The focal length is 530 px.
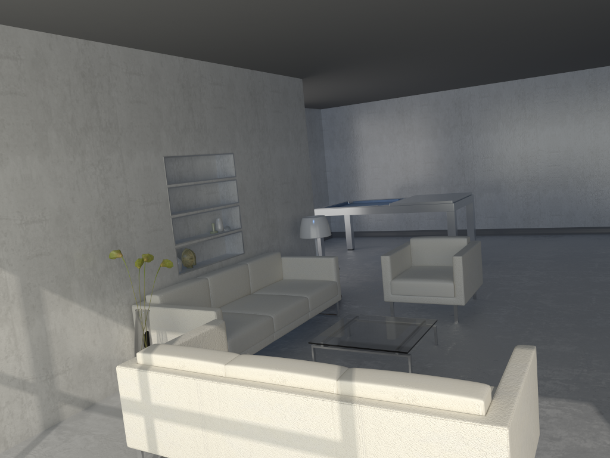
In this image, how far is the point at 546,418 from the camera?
9.53 ft

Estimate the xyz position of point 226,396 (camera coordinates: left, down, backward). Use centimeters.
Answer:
(34, 74, -233)

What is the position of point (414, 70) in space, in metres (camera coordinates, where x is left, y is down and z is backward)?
(-1.33, -1.92, -6.41)

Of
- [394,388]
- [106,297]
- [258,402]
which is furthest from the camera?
[106,297]

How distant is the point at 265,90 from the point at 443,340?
3117 mm

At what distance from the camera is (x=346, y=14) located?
3.64m

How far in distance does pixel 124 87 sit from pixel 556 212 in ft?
23.0

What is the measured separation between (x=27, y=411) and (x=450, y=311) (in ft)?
11.6

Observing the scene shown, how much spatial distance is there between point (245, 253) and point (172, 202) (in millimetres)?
935

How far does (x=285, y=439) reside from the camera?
2200 mm

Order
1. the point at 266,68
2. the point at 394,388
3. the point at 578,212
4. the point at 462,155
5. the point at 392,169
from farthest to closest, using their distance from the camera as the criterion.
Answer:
the point at 392,169 > the point at 462,155 > the point at 578,212 > the point at 266,68 > the point at 394,388

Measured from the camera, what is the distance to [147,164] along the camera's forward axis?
413cm

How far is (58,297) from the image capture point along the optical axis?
11.3 ft

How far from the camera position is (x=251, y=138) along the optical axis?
5343 millimetres

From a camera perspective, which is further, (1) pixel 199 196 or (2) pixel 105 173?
(1) pixel 199 196

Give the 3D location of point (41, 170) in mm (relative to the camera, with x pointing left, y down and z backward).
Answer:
(1676, -369, -3358)

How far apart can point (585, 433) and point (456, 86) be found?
6.71 meters

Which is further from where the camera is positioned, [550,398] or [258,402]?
[550,398]

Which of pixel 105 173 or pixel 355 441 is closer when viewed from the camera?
pixel 355 441

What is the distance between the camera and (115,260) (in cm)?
385

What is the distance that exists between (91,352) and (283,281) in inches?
80.7

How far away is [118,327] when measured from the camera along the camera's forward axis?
152 inches

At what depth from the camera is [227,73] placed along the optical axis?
5035mm
